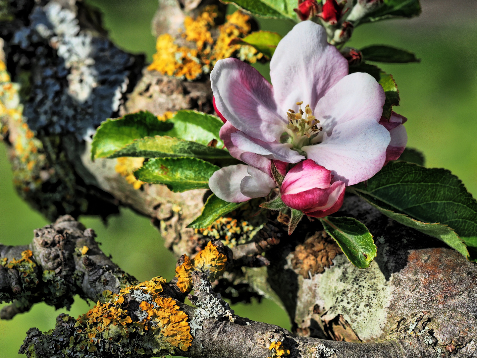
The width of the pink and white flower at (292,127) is 3.7 centimetres.
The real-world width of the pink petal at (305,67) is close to 1.6 centimetres.
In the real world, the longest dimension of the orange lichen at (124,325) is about 2.4 centimetres.
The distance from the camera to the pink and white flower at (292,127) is 12.1 centimetres.
